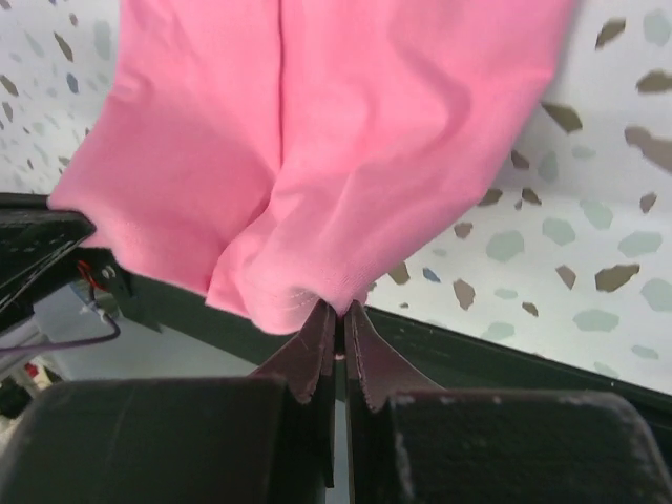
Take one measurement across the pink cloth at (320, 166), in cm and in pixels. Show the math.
True size ≈ 20.1 cm
Edges: (69, 166), (499, 166)
Size in pixels = 499 − 69 = 430 px
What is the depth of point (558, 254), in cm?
19.6
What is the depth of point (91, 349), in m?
0.62
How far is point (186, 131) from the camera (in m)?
0.23
